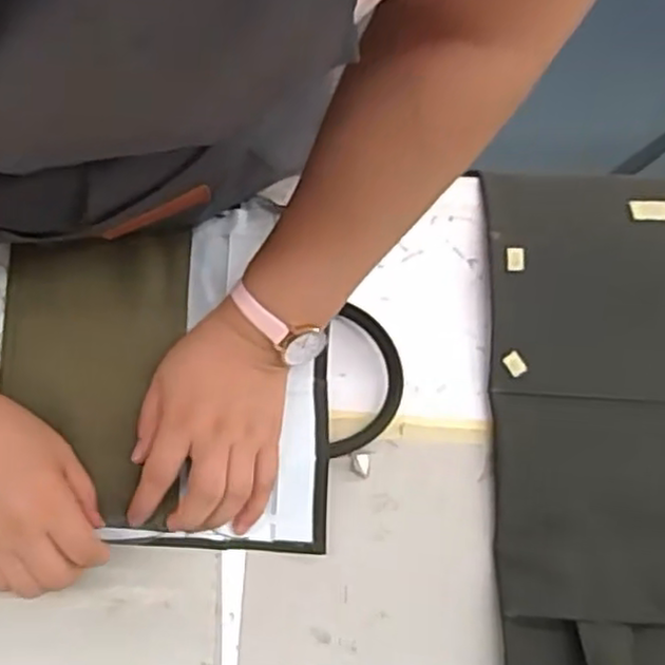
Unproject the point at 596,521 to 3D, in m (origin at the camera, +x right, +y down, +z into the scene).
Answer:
(0.162, 0.128, 0.504)

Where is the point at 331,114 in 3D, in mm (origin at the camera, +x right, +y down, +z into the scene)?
(-7, -107, 401)

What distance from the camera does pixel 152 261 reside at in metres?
0.49

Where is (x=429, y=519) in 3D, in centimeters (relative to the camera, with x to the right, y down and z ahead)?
(5.8, 12.6, 48.2)

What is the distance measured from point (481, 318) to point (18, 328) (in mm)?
314

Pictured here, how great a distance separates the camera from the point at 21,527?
13.86 inches

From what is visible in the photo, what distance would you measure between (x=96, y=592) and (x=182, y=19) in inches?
13.05

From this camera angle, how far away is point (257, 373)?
44.2cm

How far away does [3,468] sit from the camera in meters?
0.35

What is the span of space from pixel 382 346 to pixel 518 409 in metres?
0.10

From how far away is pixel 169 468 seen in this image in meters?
0.42

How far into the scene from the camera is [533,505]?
0.50m

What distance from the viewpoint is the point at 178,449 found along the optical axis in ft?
1.37

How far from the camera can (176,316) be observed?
47.8cm

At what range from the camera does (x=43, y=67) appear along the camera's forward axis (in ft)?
0.74

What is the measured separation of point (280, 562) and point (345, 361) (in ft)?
0.47
